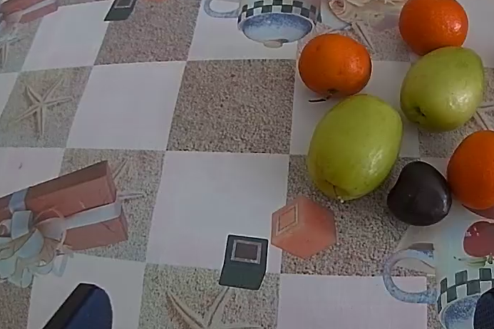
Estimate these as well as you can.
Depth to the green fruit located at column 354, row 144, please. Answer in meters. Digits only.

0.184

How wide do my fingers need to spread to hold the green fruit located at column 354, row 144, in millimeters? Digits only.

38

